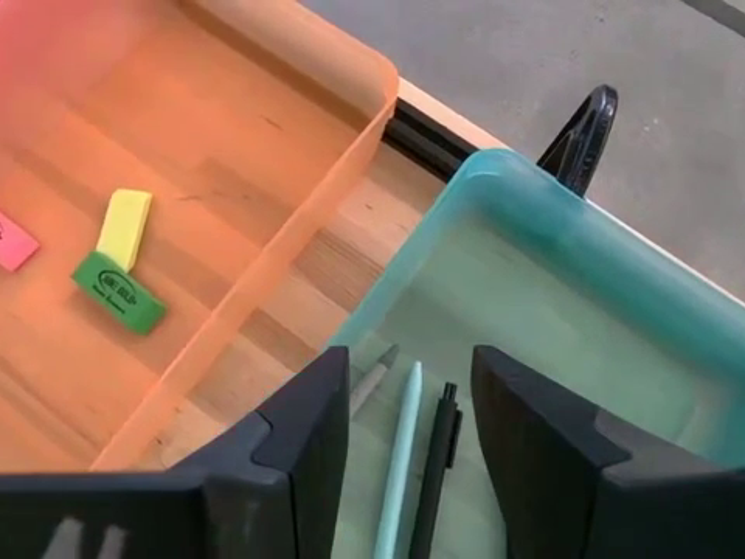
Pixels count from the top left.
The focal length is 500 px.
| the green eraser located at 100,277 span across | 0.020 m |
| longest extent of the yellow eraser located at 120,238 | 0.042 m |
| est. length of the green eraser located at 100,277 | 0.048 m |
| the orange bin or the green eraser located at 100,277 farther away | The orange bin |
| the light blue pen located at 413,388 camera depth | 0.269 m |
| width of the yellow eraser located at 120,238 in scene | 0.021 m |
